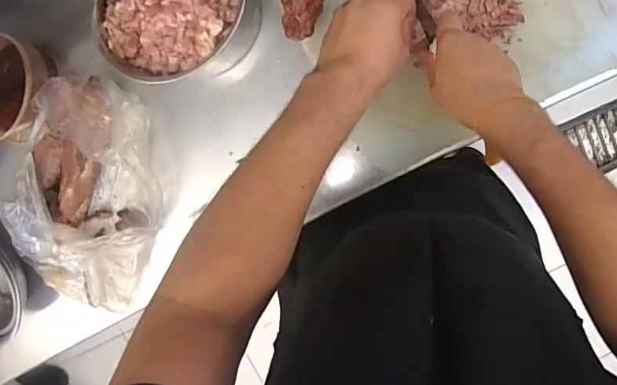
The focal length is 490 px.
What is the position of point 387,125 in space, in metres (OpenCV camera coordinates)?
(0.089, -0.076, 0.538)

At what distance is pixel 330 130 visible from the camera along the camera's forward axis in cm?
41.7

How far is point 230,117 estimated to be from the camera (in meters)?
0.582

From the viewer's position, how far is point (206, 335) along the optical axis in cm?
32.7

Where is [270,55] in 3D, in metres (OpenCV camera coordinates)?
(-0.046, -0.167, 0.570)

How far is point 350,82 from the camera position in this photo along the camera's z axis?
429 mm

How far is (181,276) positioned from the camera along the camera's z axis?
0.345 m

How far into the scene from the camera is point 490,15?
19.50 inches

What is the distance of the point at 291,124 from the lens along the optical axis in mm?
416

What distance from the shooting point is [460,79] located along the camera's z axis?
416 mm

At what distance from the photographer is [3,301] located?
0.640m
